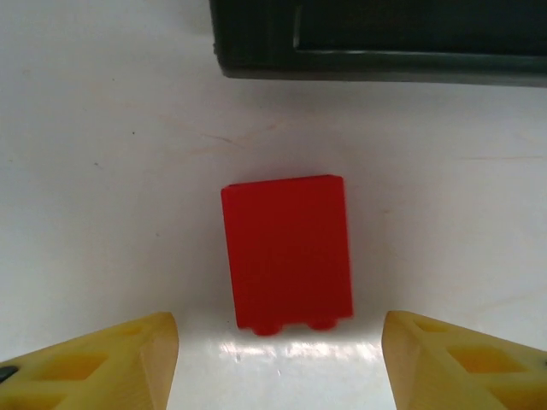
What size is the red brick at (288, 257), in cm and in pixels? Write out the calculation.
Actual size: about 3.9 cm
Edge pixels: (281, 179), (295, 324)
Size in the image = sqrt((295 - 281)^2 + (324 - 179)^2) = 146 px
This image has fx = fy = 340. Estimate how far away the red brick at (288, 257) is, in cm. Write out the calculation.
Depth = focal length * actual size / size in the image = 340 * 3.9 / 146 = 9.1 cm
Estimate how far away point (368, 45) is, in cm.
6.4
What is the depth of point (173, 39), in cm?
9.3
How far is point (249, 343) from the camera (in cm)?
10.6
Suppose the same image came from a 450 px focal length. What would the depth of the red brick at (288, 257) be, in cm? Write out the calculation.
Depth = focal length * actual size / size in the image = 450 * 3.9 / 146 = 12.0 cm
